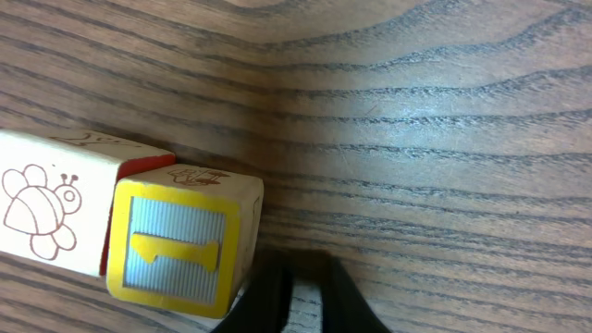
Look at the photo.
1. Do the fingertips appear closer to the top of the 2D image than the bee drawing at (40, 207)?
No
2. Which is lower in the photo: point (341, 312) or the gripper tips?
Point (341, 312)
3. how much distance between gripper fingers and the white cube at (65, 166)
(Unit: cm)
Approximately 6.8 centimetres
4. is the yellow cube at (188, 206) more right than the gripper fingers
No
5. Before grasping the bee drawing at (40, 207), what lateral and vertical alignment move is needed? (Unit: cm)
Left by 5.9 centimetres, up by 3.3 centimetres
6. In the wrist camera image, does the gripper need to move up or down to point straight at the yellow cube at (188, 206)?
Up
